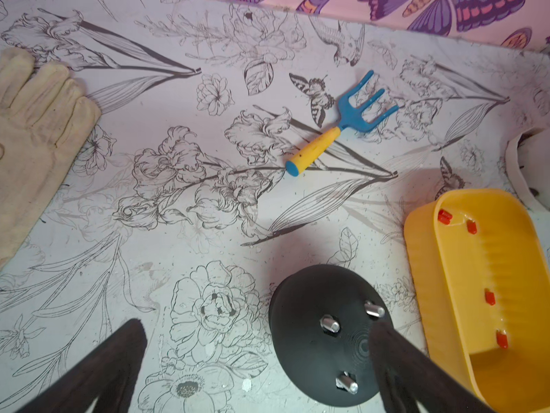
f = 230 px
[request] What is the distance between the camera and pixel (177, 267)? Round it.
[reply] 11 inches
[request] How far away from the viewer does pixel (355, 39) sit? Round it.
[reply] 17 inches
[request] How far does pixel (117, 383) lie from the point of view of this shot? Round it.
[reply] 3 inches
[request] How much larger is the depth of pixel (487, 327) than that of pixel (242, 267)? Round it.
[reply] 3 inches
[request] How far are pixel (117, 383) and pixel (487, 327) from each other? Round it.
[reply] 19 inches
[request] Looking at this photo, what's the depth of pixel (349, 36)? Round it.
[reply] 17 inches
